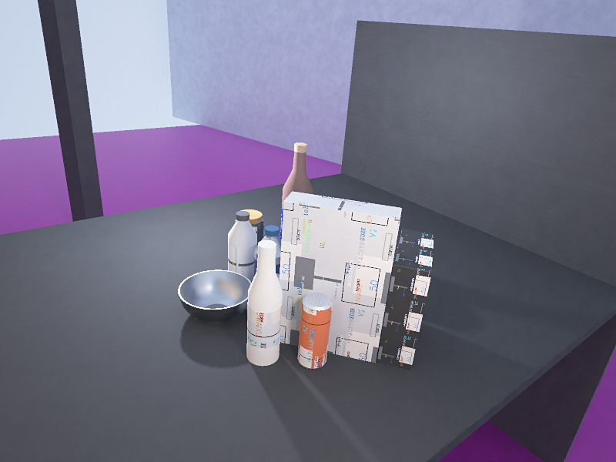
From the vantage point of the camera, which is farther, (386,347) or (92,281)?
(92,281)

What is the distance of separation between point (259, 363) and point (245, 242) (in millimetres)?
285

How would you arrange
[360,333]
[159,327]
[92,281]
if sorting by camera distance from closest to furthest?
[360,333] < [159,327] < [92,281]

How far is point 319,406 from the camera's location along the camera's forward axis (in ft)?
2.415

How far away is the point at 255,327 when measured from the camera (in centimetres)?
78.0

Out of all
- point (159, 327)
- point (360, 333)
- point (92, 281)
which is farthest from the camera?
point (92, 281)

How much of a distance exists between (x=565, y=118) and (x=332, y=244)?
829 mm

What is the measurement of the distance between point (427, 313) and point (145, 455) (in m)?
0.634

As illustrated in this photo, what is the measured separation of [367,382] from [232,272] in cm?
37.4

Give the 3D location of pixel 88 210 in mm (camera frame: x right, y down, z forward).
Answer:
(-1133, -105, 2321)

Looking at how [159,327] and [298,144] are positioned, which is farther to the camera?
[298,144]

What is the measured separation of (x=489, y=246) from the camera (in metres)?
1.350

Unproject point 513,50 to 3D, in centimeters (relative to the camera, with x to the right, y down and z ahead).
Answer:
(57.4, -50.3, 125.4)

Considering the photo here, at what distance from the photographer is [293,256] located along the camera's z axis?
2.595 ft

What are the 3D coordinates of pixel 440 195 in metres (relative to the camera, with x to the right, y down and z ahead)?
(0.454, -0.121, 1.549)

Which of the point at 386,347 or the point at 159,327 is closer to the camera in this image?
the point at 386,347

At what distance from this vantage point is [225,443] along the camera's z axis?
0.660 m

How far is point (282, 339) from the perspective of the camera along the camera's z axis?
871 mm

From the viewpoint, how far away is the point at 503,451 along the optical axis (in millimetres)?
1473

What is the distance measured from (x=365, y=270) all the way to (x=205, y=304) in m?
0.382

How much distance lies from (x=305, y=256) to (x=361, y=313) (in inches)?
5.71

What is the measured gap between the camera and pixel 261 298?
754mm

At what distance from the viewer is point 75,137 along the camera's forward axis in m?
2.157
